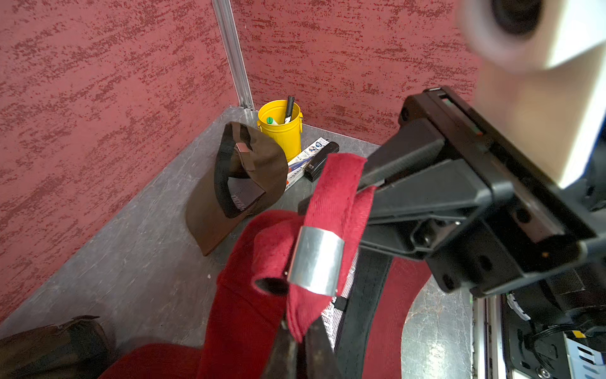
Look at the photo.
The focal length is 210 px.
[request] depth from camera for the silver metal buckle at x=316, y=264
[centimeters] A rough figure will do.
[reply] The depth is 8 centimeters.
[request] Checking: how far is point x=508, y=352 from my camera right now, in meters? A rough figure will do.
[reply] I'd say 0.30 meters.
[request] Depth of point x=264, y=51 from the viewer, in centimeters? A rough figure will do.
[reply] It's 60 centimeters away.
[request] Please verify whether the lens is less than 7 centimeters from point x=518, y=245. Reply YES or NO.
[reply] NO.
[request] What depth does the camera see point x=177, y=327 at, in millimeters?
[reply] I'd say 345 millimeters.
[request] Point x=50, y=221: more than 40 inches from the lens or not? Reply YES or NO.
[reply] NO.
